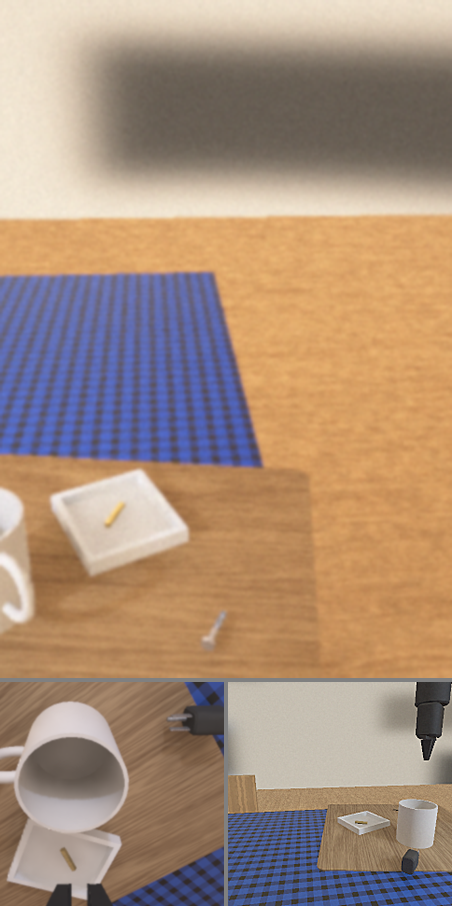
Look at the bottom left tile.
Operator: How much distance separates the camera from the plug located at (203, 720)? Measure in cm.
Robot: 27.0 cm
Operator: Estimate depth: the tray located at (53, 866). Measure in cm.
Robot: 37.9 cm
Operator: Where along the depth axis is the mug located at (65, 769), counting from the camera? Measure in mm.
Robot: 309 mm
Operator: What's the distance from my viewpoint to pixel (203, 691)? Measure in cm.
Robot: 29.4 cm
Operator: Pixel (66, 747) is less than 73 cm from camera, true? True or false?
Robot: true
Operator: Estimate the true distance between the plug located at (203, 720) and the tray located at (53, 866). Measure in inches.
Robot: 9.8 in
